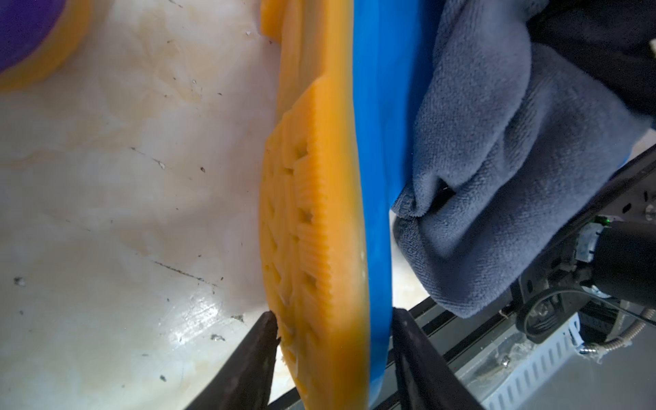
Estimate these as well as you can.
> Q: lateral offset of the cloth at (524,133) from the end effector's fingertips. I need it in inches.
right by 3.4 in
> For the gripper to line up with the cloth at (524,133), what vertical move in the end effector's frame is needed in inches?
up by 2.6 in
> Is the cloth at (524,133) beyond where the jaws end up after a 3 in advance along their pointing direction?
nope
